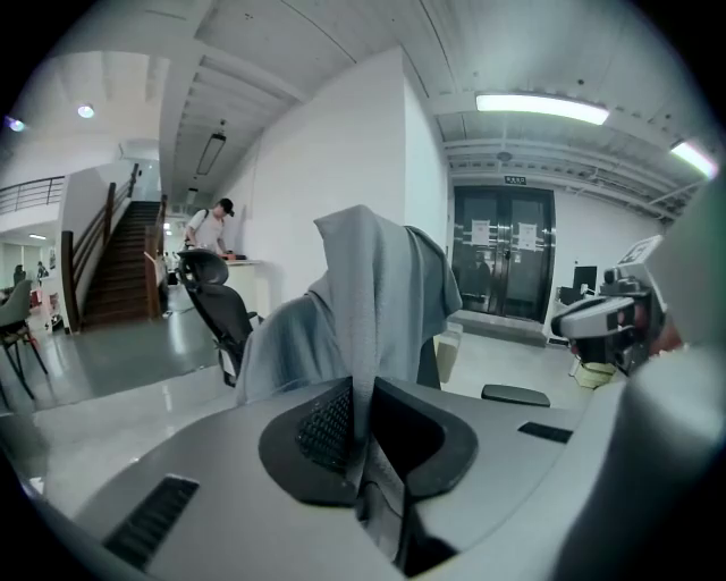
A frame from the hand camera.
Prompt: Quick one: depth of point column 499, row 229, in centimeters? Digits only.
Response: 247.5

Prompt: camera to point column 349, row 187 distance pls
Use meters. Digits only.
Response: 1.000

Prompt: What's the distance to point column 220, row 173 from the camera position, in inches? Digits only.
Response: 97.1

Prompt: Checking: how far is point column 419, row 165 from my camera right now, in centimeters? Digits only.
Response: 95.9

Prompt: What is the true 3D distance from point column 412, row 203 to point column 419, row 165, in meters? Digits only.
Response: 0.360

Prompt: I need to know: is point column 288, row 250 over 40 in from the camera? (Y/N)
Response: Y

